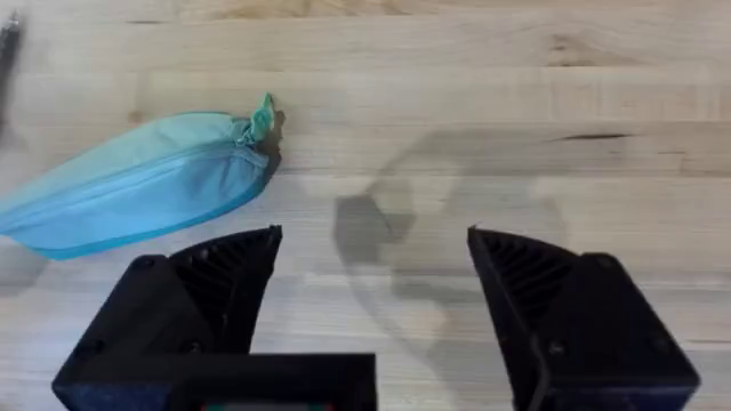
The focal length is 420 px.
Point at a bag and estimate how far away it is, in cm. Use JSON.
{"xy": [171, 175], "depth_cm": 30.6}
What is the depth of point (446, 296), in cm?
37.0
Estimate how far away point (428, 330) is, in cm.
37.3
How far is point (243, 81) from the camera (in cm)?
37.3
